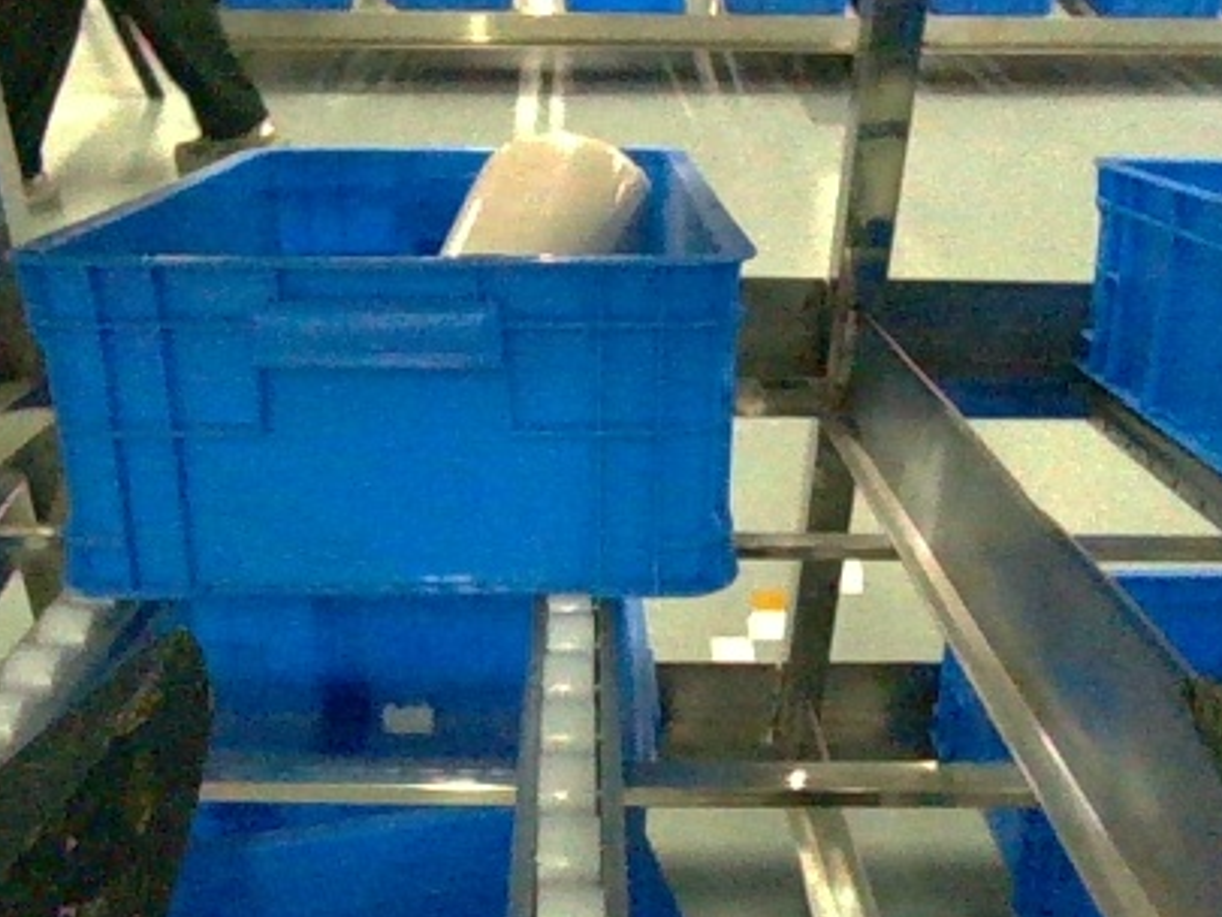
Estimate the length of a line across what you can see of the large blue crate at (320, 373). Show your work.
Actual size ≈ 29.6 cm
Opposite edges: (50, 375), (732, 371)
Size in pixels = sqrt((732 - 50)^2 + (375 - 371)^2) = 682 px
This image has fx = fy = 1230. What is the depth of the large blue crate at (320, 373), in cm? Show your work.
Depth = focal length * actual size / size in pixels = 1230 * 29.6 / 682 = 53.4 cm
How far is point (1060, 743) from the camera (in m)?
0.502
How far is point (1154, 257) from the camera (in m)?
0.839
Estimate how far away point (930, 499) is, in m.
0.705
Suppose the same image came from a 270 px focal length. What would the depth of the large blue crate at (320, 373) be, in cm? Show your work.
Depth = focal length * actual size / size in pixels = 270 * 29.6 / 682 = 11.7 cm
